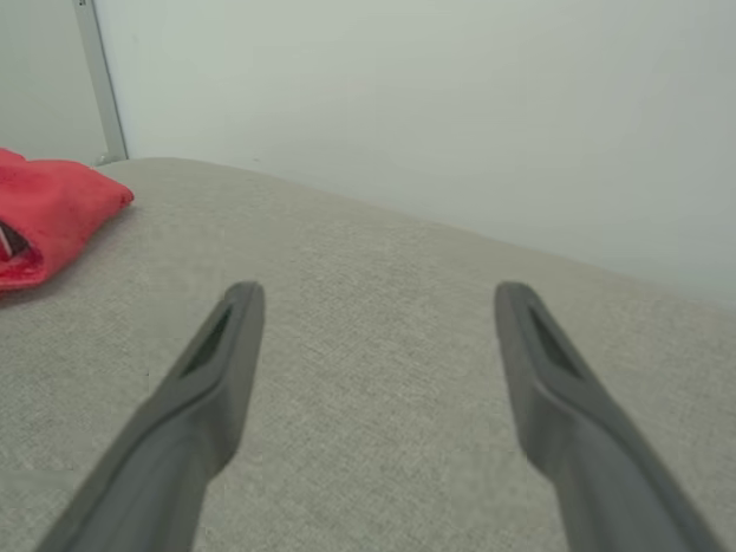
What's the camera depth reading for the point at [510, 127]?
~53.7cm
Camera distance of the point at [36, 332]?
~30.2cm
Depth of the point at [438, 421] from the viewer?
~23.9cm
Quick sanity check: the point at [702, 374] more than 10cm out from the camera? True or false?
true
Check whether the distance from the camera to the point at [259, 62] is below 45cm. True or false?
false
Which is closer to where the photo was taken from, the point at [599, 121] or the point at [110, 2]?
the point at [599, 121]
